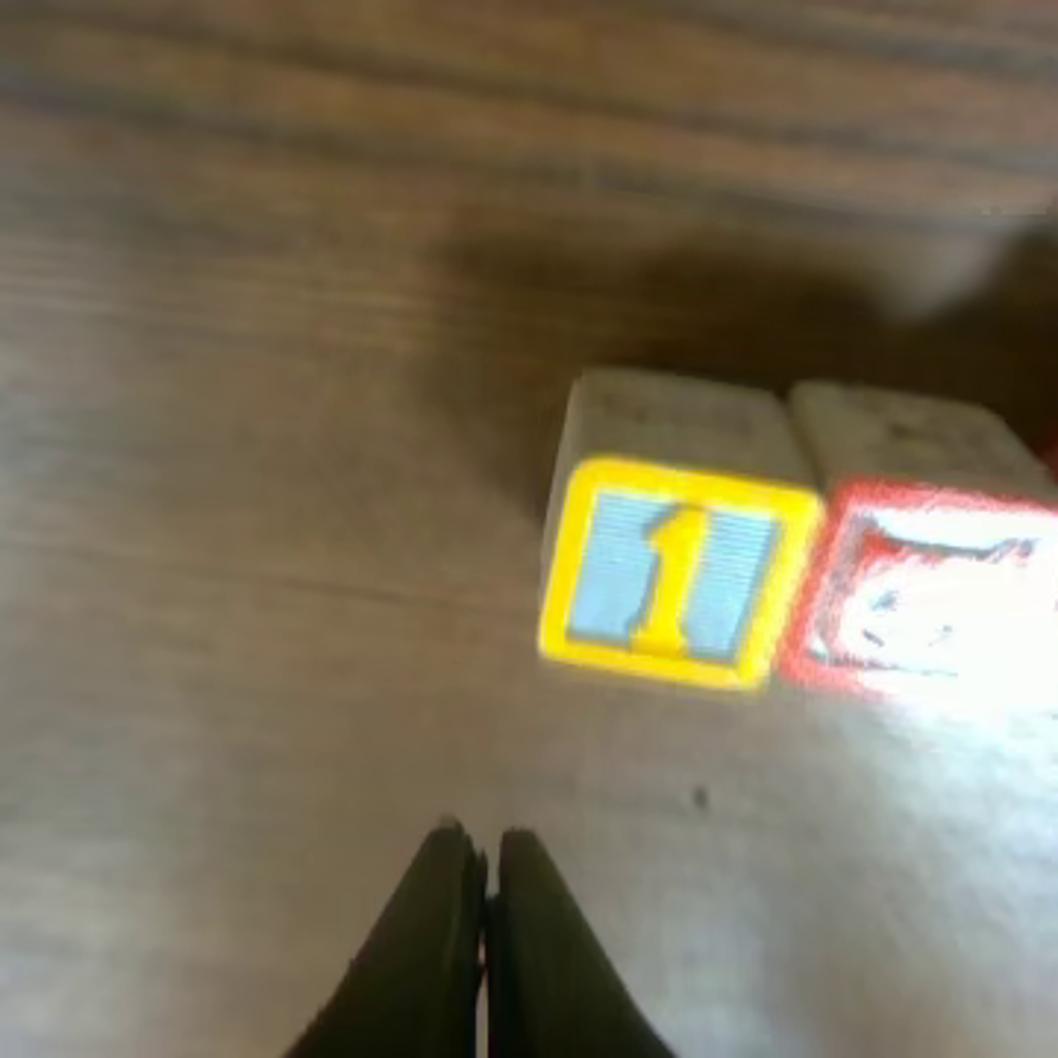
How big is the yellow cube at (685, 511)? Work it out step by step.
Physical size ≈ 4.1 cm
Edges: (658, 676), (706, 383)
Size in the image = √((706 - 658)² + (676 - 383)²) = 297 px
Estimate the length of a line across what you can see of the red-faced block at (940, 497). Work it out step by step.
Physical size ≈ 3.8 cm
Edges: (934, 676), (944, 400)
Size in the image = √((944 - 934)² + (676 - 400)²) = 276 px
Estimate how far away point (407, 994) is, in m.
0.06
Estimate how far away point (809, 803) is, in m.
0.17
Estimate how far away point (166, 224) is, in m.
0.14
